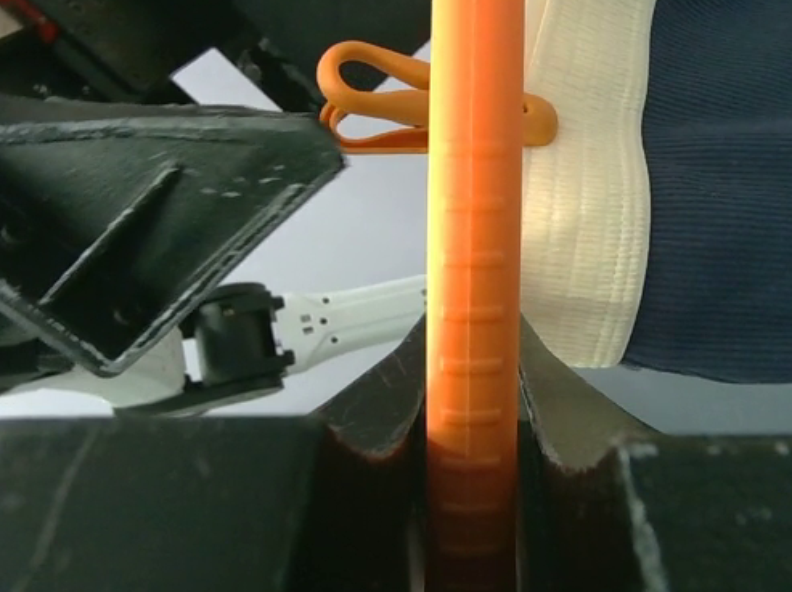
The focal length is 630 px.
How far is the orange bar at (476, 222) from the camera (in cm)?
6.8
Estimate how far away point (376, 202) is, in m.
0.861
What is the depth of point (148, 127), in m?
0.128
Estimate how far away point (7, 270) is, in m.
0.139
